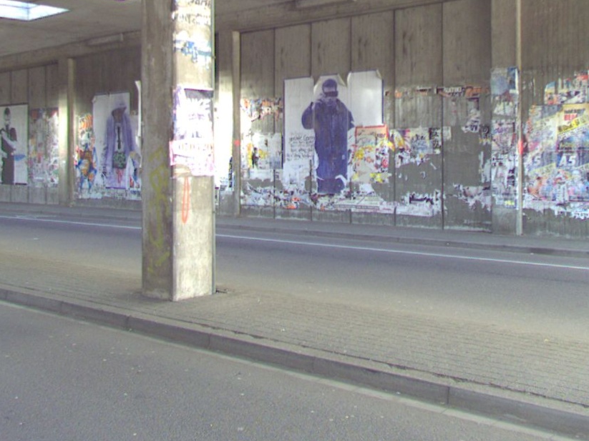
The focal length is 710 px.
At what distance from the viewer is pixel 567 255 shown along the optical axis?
1142cm

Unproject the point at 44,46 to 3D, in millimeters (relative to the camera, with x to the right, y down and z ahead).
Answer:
(-7680, -5193, 21345)

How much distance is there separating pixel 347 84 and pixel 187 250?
947 centimetres

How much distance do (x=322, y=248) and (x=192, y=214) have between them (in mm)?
5769

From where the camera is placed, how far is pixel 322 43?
51.6 feet

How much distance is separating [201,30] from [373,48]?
8749mm

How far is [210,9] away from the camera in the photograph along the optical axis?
675 cm

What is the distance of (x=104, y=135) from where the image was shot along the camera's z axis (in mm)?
20924

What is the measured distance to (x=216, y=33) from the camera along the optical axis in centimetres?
691

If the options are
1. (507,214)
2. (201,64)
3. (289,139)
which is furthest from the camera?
(289,139)

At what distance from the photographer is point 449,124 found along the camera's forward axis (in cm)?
1398

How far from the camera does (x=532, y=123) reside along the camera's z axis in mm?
12873

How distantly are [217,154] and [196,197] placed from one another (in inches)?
21.7

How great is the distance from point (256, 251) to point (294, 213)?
481 cm

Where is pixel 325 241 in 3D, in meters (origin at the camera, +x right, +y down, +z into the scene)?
(0.58, 0.37, 13.55)

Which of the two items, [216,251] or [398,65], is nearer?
[216,251]

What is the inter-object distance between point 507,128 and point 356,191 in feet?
12.0

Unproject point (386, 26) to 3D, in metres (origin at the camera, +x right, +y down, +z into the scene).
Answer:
(1.93, -3.96, 14.69)

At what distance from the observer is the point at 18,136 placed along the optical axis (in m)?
23.9

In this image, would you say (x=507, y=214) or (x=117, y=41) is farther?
(x=117, y=41)

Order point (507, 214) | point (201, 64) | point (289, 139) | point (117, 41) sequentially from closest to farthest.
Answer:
point (201, 64) < point (507, 214) < point (289, 139) < point (117, 41)

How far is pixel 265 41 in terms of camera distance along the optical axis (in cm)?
1676

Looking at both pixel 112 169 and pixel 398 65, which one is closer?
pixel 398 65
